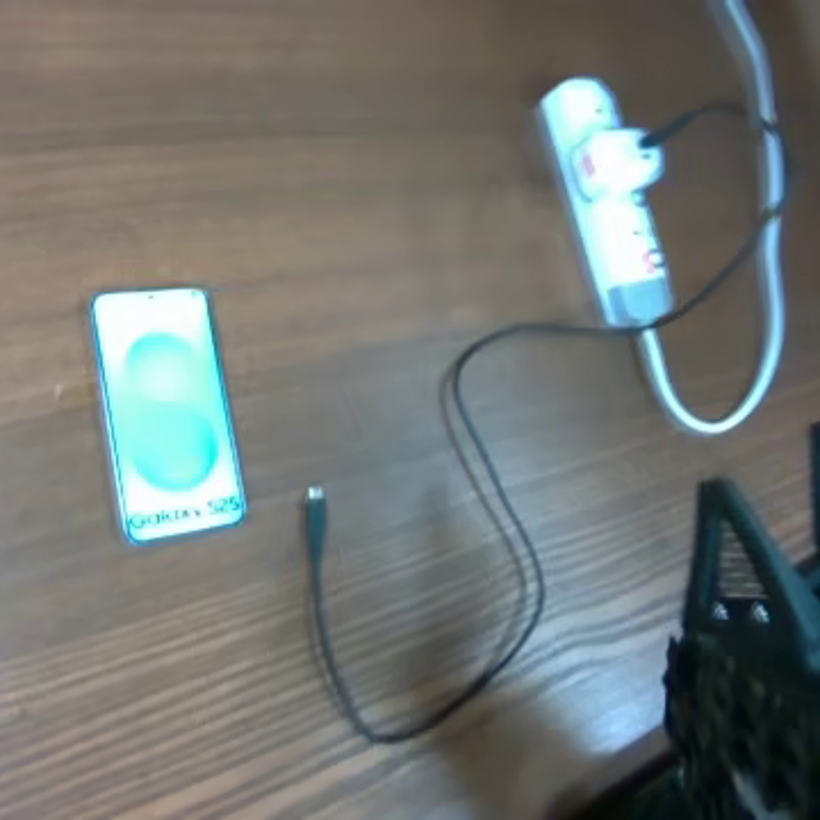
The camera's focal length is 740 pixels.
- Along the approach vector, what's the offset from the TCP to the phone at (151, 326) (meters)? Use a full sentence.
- The forward offset of the phone at (151, 326) from the gripper's fingertips along the gripper's pointing direction is 0.342 meters.
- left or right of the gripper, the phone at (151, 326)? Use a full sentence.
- In this image, the phone at (151, 326) sits on the gripper's left.
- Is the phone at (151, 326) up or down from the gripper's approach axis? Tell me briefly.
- Shift down.
